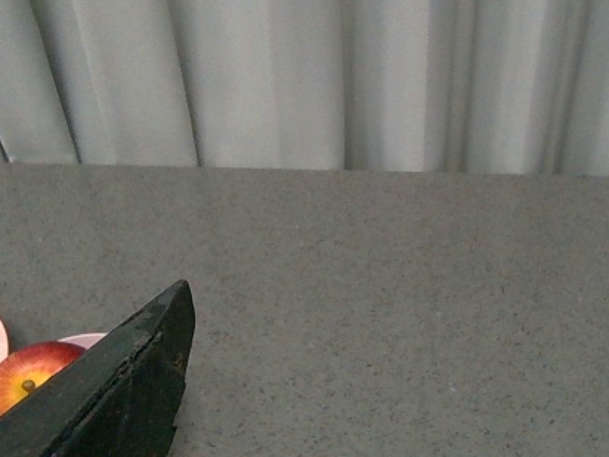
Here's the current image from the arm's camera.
* **the apple left/right of gripper:** left
* **remaining end effector advance to the apple:** 6.3 inches
* **wrist image vertical delta from the gripper axis to the apple:** 8.0 inches down
